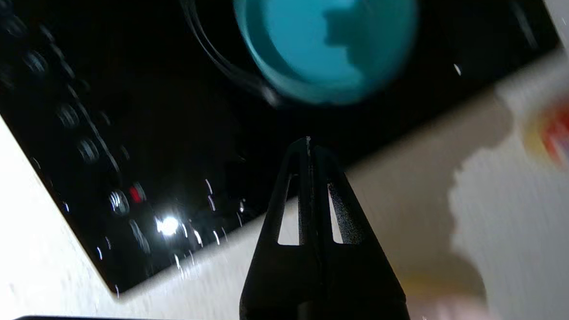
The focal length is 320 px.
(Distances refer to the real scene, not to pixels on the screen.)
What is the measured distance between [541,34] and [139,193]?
358mm

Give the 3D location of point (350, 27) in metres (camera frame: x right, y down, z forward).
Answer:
(0.047, -0.095, 0.228)

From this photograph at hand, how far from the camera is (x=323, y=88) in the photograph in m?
0.225

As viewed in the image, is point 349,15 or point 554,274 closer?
point 349,15

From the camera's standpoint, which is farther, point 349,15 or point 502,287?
point 502,287

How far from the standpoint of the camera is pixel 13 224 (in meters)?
0.243

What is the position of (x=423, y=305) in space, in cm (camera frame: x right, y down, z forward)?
(12.4, 13.0, 27.9)

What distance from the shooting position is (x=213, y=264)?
0.260 metres

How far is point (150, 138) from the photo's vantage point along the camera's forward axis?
9.68 inches

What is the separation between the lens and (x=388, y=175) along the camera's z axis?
0.267 meters

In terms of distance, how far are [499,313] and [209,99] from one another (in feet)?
1.070

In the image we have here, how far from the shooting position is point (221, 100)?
249mm

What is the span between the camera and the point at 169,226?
0.828ft

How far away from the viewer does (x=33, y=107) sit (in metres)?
0.236

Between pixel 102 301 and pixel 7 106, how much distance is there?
0.171 metres

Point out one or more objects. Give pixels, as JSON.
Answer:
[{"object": "light blue plastic bowl", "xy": [325, 42]}]

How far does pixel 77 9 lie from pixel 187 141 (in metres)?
0.129
